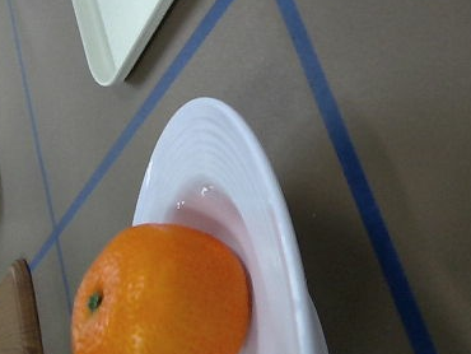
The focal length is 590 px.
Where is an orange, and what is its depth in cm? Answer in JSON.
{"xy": [162, 303], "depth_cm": 18.9}
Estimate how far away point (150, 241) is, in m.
0.21
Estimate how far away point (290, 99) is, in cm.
26.0
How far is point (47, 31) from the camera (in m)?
0.55
